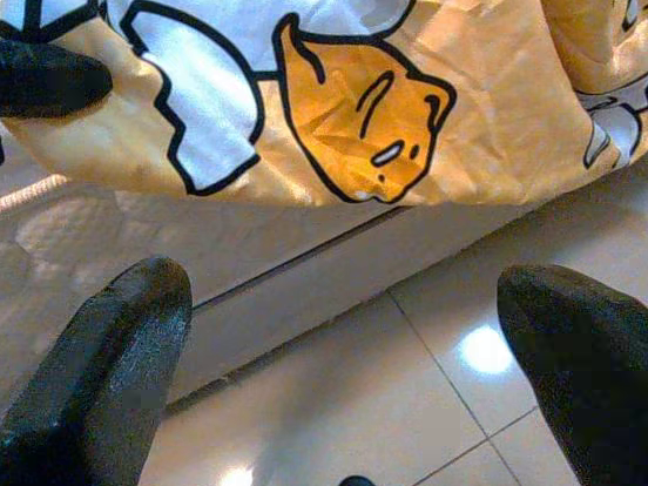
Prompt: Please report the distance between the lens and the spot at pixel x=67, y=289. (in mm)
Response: roughly 354 mm

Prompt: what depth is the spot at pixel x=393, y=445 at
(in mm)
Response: roughly 657 mm

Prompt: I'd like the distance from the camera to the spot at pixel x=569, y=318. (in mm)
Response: roughly 79 mm

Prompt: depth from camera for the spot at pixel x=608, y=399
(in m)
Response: roughly 0.071 m

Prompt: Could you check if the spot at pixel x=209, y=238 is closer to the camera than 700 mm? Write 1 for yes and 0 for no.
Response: 1

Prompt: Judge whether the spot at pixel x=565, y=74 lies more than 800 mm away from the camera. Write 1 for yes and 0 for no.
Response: 0

